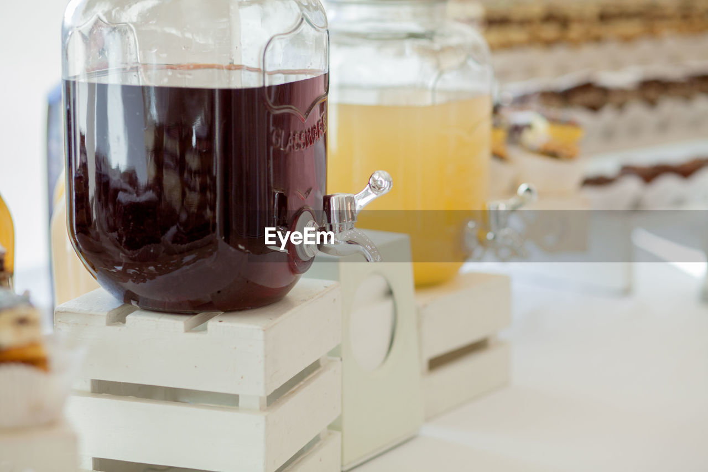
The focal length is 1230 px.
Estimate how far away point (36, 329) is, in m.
0.626
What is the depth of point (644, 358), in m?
1.082
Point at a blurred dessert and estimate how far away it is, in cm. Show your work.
Pixel: (545, 134)
Opposite edges: (510, 123), (579, 146)
Size in the image = √((579 − 510)² + (146 − 123)²) = 73 px
Physical size ≈ 7.0 cm
Depth = focal length × physical size ÷ size in the image = 1230 × 7.0 ÷ 73 = 117.9 cm
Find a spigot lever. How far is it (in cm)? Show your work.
Pixel: (347, 221)
Opposite edges: (306, 260), (388, 173)
Size in the image = √((388 − 306)² + (260 − 173)²) = 120 px
Physical size ≈ 7.3 cm
Depth = focal length × physical size ÷ size in the image = 1230 × 7.3 ÷ 120 = 74.8 cm
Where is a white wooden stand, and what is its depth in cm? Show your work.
Pixel: (400, 366)
Opposite edges: (374, 232), (376, 454)
Size in the image = √((376 − 374)² + (454 − 232)²) = 222 px
Physical size ≈ 15.8 cm
Depth = focal length × physical size ÷ size in the image = 1230 × 15.8 ÷ 222 = 87.5 cm
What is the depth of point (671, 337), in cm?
113.6
